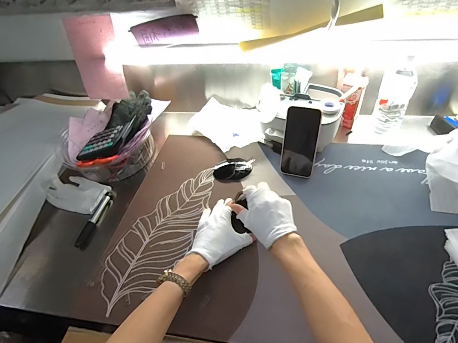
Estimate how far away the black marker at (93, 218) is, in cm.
60.6
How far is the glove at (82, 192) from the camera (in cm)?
65.3
